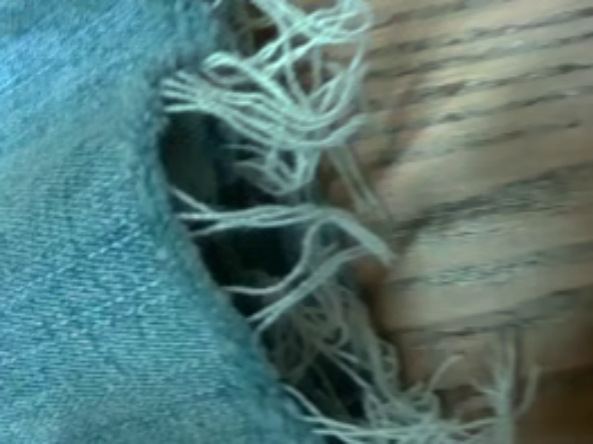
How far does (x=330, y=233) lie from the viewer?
0.110 m

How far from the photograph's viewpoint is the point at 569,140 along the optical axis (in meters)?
0.101

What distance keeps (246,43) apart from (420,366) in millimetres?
56

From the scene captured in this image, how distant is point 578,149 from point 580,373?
0.031m

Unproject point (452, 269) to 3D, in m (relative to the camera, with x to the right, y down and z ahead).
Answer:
(0.023, 0.007, 0.107)

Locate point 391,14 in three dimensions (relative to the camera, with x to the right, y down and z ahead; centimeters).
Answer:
(1.4, -3.0, 10.8)

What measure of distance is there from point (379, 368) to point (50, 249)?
0.164ft

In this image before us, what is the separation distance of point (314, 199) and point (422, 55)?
2.6 cm

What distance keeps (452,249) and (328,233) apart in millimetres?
19

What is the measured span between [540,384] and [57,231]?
0.235 feet

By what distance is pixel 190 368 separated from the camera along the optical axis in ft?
0.321

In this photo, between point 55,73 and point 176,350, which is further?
point 55,73

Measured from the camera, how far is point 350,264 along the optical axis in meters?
0.112

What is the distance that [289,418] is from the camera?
99 mm

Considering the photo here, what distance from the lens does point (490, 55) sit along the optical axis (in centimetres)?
10.4

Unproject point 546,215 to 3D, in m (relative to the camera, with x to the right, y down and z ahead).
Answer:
(0.035, -0.001, 0.102)

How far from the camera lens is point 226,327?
0.097 metres

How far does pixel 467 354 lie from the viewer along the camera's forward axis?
0.351 ft

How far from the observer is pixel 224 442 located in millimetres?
100
